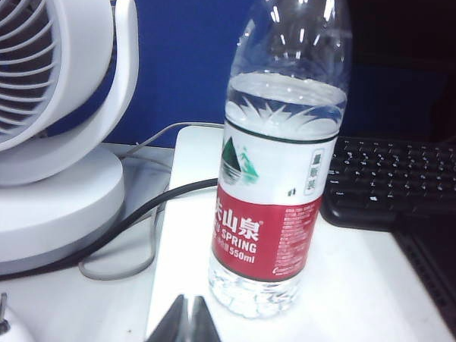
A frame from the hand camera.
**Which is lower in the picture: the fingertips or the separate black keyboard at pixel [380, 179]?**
the fingertips

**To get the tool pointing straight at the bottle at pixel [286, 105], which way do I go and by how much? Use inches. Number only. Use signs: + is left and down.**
[-1.5, -0.9]

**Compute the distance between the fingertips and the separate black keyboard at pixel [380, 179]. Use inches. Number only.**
12.8

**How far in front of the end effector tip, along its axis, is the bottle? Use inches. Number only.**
3.7

